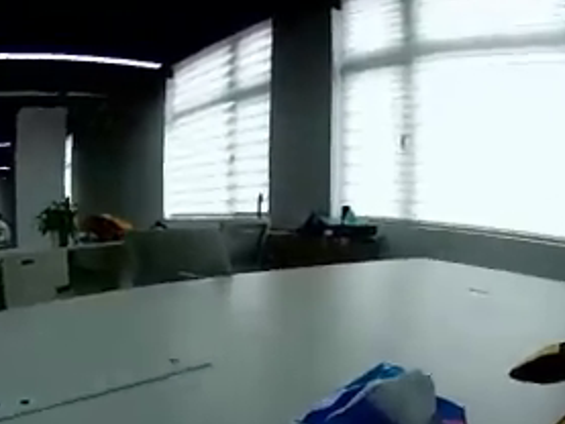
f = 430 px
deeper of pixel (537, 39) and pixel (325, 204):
pixel (325, 204)
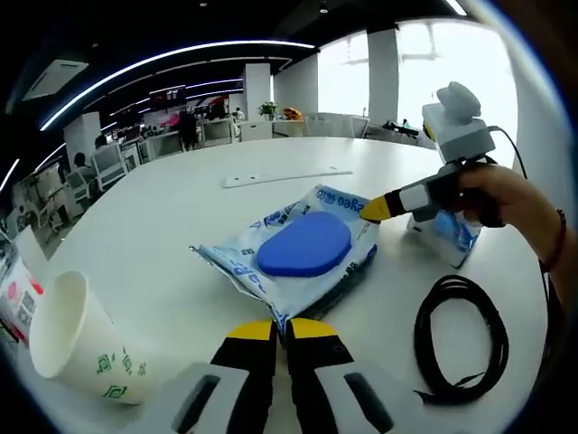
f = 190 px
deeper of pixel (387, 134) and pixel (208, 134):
pixel (208, 134)
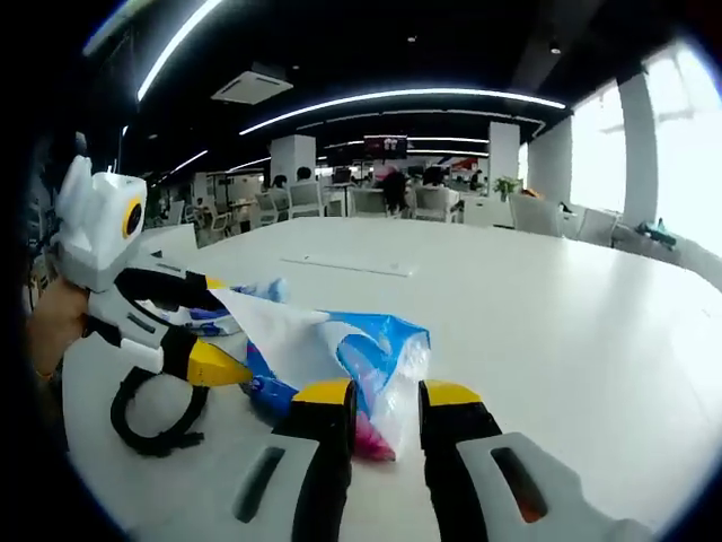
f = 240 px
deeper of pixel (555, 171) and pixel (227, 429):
pixel (555, 171)
